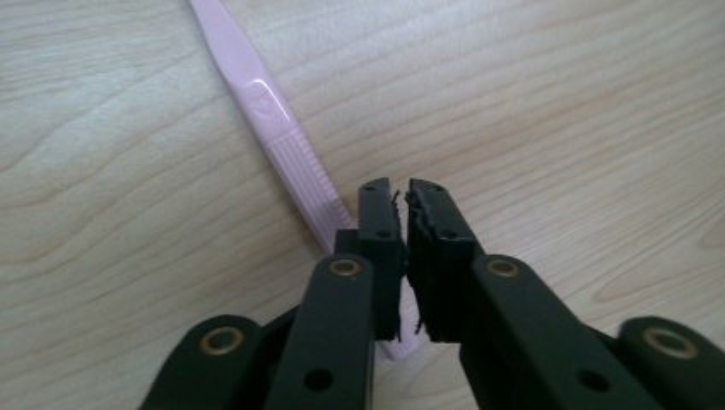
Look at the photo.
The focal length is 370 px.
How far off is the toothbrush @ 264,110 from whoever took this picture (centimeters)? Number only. 10.5
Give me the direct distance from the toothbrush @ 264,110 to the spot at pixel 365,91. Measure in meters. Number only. 0.031
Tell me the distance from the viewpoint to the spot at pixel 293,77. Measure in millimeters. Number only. 109
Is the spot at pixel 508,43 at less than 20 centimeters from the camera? Yes.
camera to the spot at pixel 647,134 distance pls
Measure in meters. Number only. 0.145
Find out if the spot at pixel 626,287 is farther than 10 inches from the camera No.
